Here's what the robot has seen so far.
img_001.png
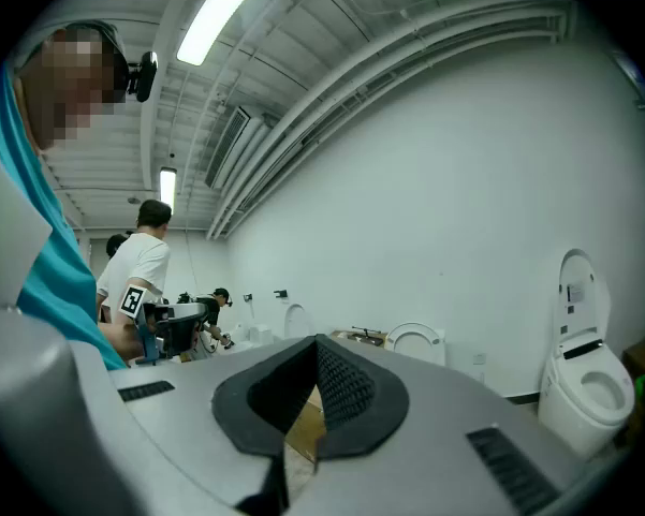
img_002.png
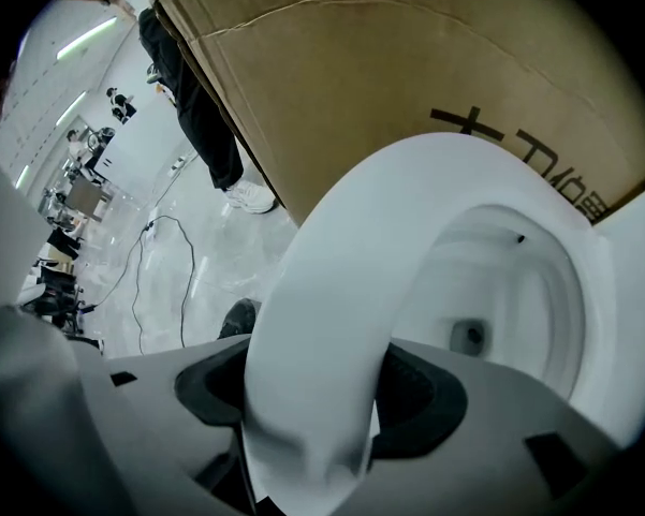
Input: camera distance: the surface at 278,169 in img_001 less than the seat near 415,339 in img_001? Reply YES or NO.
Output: NO
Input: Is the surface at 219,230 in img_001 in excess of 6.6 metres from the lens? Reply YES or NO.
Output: NO
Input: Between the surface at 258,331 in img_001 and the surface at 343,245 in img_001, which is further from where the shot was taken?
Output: The surface at 258,331 in img_001
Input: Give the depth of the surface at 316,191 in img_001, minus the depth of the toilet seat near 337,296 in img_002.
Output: 1.59 metres
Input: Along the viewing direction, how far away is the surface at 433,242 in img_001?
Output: About 0.96 metres
